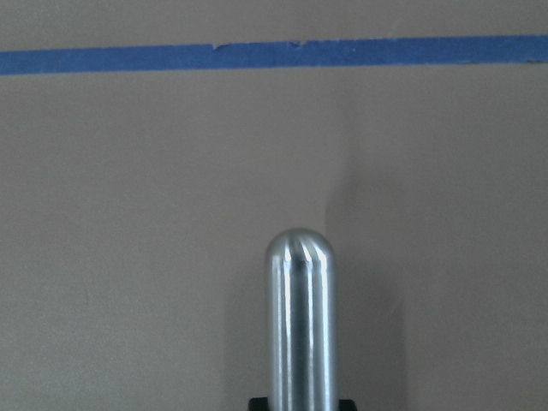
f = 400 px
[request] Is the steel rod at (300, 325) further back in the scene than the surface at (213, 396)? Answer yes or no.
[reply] No.
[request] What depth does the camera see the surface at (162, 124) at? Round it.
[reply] 0.17 m.
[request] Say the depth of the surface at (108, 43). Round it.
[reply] 0.17 m from the camera.
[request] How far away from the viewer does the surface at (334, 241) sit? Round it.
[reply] Maybe 0.17 m.
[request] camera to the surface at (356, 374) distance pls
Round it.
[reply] That's 0.17 m.
